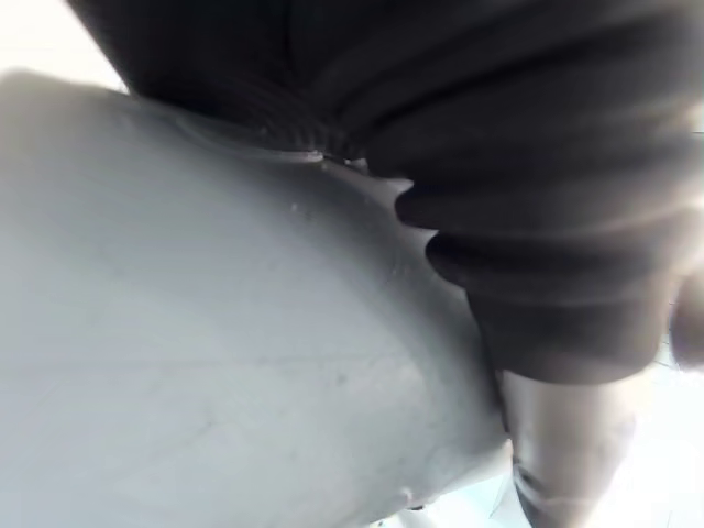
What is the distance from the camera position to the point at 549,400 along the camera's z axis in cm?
7.5

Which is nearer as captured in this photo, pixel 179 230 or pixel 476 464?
pixel 179 230

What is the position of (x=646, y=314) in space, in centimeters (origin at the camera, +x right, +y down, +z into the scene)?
(5.4, 0.8, 6.2)

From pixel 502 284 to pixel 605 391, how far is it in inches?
1.33

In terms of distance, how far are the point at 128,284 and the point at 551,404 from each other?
0.291 feet

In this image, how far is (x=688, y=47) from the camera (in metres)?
0.04

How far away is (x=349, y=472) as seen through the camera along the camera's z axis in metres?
0.07

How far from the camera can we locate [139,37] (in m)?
0.07

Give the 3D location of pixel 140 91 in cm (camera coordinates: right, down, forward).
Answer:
(-5.2, -4.3, 7.8)

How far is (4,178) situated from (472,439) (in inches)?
4.43

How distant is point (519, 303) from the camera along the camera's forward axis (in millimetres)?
67

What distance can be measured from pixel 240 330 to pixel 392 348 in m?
0.03

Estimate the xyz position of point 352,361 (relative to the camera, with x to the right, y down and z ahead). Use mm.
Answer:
(-2, 19, 72)

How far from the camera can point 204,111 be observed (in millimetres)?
79

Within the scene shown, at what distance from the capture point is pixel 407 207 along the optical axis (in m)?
0.07

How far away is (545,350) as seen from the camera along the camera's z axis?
0.07 metres

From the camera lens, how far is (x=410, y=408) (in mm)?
80

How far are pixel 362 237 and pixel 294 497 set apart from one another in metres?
0.06

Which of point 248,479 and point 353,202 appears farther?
point 353,202

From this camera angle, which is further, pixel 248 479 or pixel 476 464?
pixel 476 464
